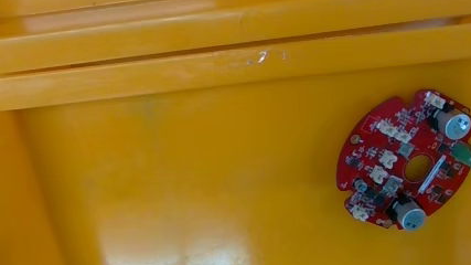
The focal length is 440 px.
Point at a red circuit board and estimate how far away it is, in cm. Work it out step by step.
Location: (381, 167)
Opposite edges: (370, 222), (442, 94)
Apparent span = √((442 - 370)² + (222 - 94)²) = 147 px
Real span ≈ 9.1 cm
Depth = focal length × real span / apparent span = 440 × 9.1 / 147 = 27.2 cm
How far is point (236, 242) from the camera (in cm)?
29.0
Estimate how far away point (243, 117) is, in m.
0.26
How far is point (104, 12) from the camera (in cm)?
23.2
